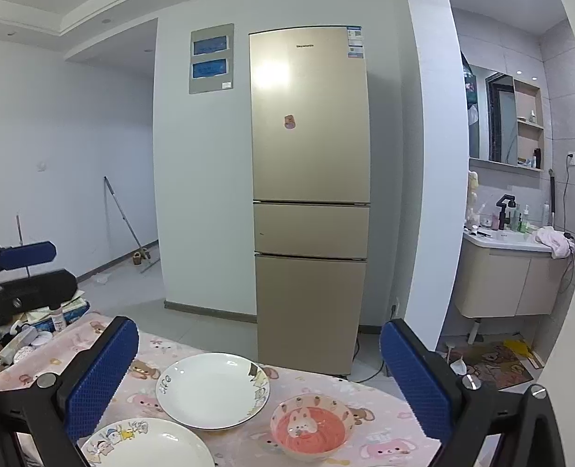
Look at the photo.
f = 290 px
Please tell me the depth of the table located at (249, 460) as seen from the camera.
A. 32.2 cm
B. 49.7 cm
A.
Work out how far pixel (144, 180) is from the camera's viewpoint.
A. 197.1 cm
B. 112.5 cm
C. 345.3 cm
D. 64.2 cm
C.
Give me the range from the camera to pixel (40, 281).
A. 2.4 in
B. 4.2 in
B.
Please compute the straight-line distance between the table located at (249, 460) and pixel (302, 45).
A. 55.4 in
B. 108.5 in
A.
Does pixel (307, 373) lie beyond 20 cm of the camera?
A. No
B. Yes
B.
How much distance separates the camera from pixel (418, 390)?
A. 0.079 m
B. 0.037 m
A.
